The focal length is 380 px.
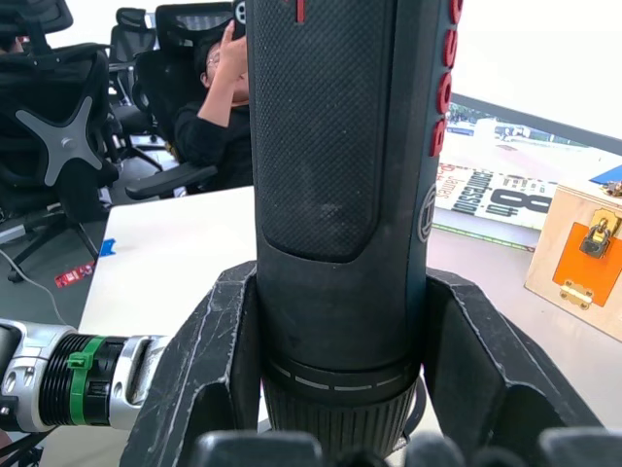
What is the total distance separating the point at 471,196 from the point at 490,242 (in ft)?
0.25

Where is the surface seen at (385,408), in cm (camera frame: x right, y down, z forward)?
(1.4, 3.7, 8.0)

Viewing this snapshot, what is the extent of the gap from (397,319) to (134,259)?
1.568ft

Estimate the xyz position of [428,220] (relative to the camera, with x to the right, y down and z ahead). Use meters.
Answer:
(0.021, -0.002, 0.071)

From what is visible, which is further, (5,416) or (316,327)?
(5,416)

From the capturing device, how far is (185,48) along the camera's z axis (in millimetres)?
981

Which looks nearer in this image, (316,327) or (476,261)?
(316,327)

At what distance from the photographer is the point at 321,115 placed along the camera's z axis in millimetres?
60

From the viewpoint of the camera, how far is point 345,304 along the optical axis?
2.76 inches

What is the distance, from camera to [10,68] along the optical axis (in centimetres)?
100.1

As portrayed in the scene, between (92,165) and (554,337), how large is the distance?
1382 mm

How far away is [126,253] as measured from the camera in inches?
19.42

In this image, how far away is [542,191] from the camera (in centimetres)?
54.6

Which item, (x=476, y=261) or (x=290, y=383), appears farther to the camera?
(x=476, y=261)

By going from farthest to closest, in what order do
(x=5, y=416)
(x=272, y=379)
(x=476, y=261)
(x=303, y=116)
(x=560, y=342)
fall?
1. (x=476, y=261)
2. (x=560, y=342)
3. (x=5, y=416)
4. (x=272, y=379)
5. (x=303, y=116)

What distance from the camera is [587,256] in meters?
0.36

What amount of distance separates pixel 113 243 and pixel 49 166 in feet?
2.90

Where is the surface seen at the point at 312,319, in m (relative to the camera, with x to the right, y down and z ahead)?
(-0.001, 0.016, 0.073)

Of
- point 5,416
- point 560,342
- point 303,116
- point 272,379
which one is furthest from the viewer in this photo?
point 560,342

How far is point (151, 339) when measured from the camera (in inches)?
9.88

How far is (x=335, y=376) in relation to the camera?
7.7cm

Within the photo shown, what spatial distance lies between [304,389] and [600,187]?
1.286 feet
